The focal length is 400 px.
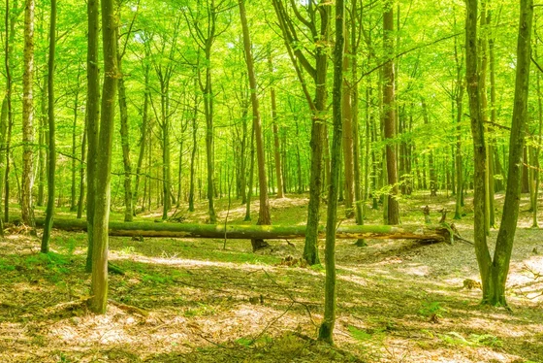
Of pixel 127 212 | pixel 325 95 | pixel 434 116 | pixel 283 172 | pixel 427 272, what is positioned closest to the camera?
pixel 325 95

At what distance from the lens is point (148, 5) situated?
15140 millimetres

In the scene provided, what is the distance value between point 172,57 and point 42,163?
42.8ft

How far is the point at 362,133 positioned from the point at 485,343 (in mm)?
22890

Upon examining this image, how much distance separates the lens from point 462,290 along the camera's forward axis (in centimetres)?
916

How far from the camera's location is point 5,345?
3455 millimetres

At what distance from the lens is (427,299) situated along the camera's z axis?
773 cm

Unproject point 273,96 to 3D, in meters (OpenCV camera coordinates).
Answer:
(0.15, -5.44, 25.37)

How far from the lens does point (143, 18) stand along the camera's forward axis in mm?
13220

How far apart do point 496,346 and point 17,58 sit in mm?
18453

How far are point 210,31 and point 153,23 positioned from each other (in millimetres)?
4293

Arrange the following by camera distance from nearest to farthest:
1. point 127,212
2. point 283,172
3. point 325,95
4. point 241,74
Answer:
point 325,95 < point 127,212 < point 241,74 < point 283,172

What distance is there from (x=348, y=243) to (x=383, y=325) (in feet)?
32.8

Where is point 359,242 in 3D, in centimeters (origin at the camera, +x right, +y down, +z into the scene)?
(324, 224, 1459)

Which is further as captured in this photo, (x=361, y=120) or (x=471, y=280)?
(x=361, y=120)

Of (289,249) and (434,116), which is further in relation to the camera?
(434,116)

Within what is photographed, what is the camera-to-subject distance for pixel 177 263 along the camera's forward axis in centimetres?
849

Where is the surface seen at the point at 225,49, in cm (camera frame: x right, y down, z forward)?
(-253, -726, 2172)

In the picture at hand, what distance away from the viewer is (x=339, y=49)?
4215mm

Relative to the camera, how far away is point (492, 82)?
1537 centimetres

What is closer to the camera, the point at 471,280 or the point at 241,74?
the point at 471,280

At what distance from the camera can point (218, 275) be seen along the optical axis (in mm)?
7569

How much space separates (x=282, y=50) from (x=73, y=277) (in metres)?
18.5
